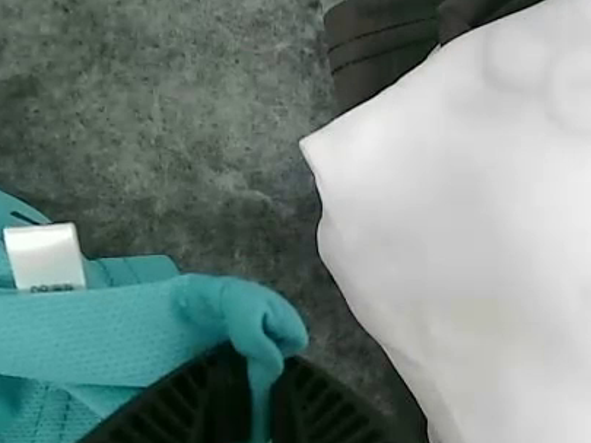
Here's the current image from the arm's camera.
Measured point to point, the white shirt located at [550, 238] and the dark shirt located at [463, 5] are 7.3 centimeters apart.
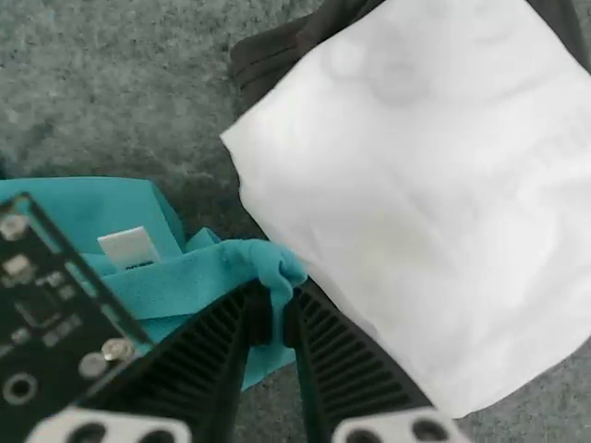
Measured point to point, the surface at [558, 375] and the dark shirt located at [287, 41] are 20.6 centimeters apart.
